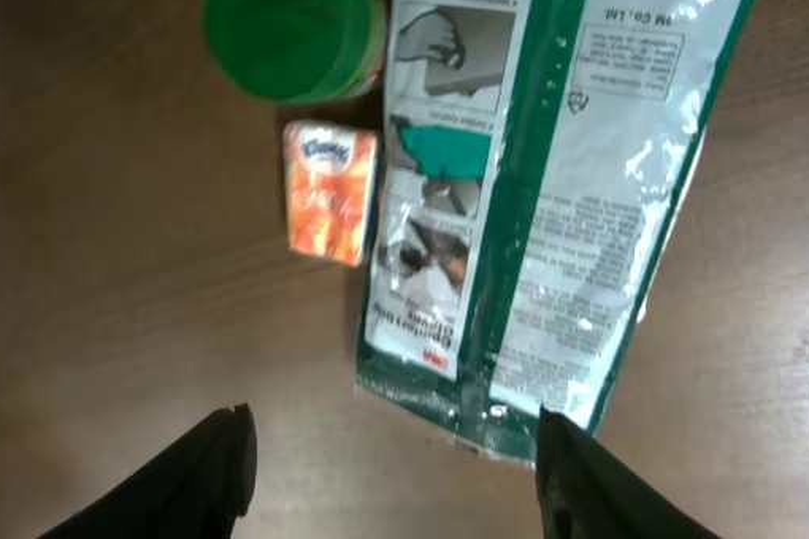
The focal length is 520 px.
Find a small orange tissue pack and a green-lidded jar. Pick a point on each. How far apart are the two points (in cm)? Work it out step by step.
Small orange tissue pack: pixel (329, 149), depth ≈ 27.4 cm
Green-lidded jar: pixel (294, 18), depth ≈ 19.8 cm
Difference across the image ≈ 3.6 cm
Depth difference = 27.4 - 19.8 = 7.6 cm
Straight-line distance = sqrt(difference across the image^2 + depth difference^2) = sqrt(3.6^2 + 7.6^2) = 8.4 cm
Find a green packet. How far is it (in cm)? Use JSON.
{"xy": [557, 64], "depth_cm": 20.1}
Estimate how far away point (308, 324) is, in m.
0.346
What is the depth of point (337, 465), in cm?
37.8
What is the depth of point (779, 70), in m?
0.225
